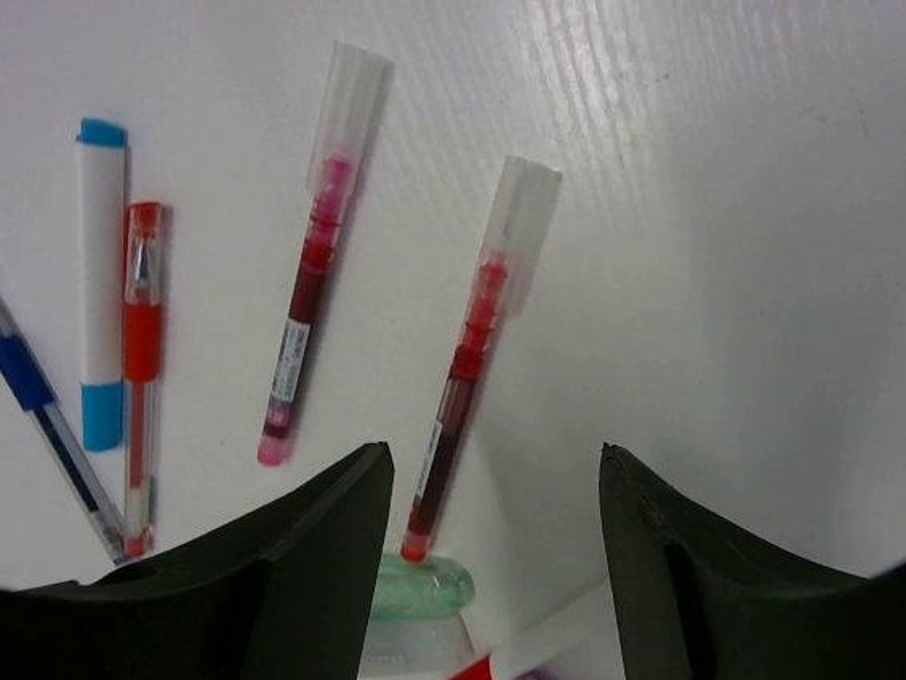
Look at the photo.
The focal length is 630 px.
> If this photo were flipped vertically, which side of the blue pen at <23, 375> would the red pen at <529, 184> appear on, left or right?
right
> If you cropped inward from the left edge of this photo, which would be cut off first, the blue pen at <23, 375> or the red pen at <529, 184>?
the blue pen
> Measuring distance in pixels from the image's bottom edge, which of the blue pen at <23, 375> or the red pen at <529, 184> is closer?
the blue pen
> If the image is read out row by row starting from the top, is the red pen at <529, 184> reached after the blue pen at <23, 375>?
no
